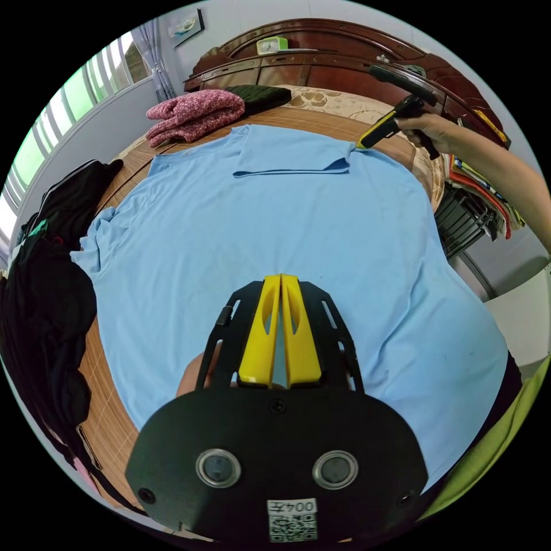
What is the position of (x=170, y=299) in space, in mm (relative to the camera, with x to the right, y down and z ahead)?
(-137, 24, 179)

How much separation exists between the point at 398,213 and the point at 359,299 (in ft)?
0.547

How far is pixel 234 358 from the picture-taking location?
67 mm

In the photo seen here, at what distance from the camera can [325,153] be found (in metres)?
0.255

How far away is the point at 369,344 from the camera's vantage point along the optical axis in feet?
0.485

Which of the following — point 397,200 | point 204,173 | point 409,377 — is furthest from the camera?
point 204,173

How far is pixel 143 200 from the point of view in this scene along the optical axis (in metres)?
0.277

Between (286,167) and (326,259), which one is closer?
(326,259)

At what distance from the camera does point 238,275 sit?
184 millimetres

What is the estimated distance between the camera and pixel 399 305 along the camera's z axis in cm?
15.9

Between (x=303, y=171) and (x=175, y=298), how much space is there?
281 millimetres

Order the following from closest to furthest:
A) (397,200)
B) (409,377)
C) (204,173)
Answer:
(409,377) → (397,200) → (204,173)

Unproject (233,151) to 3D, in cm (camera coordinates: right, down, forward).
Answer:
(-10.3, -30.4, 29.9)

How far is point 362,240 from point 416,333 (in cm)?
13.5

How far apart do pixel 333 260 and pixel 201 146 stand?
0.467 meters

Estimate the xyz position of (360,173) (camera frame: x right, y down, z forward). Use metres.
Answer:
(0.154, -0.199, 0.237)

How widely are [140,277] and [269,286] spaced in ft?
0.737

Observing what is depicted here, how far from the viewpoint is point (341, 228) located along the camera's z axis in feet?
0.637

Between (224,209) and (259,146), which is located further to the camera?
(259,146)

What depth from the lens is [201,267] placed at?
0.632ft

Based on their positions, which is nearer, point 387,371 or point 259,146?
point 387,371

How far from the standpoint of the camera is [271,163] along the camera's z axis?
0.258 m

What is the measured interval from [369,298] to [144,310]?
286 mm
